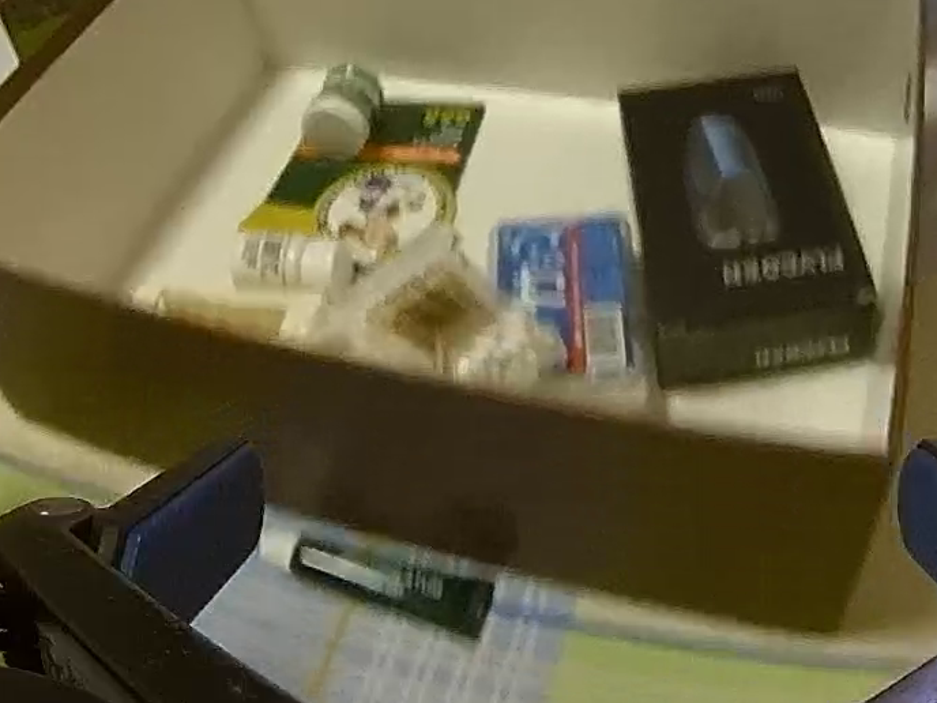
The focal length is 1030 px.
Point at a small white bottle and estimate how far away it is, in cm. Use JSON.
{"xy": [341, 106], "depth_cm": 45.4}
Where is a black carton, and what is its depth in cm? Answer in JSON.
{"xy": [744, 221], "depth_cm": 35.9}
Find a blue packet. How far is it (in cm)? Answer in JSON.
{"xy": [571, 292], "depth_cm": 36.5}
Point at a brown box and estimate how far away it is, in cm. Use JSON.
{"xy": [584, 503], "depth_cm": 26.5}
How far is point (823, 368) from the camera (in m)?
0.359
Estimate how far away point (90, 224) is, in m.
0.406
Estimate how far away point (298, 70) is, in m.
0.523
